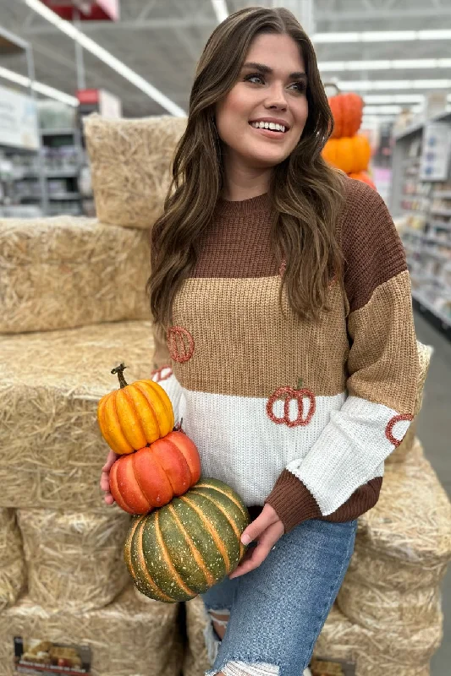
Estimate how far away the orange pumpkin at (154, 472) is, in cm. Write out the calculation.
Edges: (110, 495), (198, 453)
True size: about 19.0 cm
Size in the image = sqrt((198 - 110)^2 + (495 - 453)^2) = 98 px
Focal length: about 530 px
Distance from the camera = focal length * true size / size in the image = 530 * 19.0 / 98 = 102.8 cm
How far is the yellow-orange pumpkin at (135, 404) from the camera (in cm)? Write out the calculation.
Edges: (122, 364), (122, 456)
True size: about 18.3 cm
Size in the image = 456 - 364 = 92 px
Distance from the camera = focal length * true size / size in the image = 530 * 18.3 / 92 = 105.4 cm
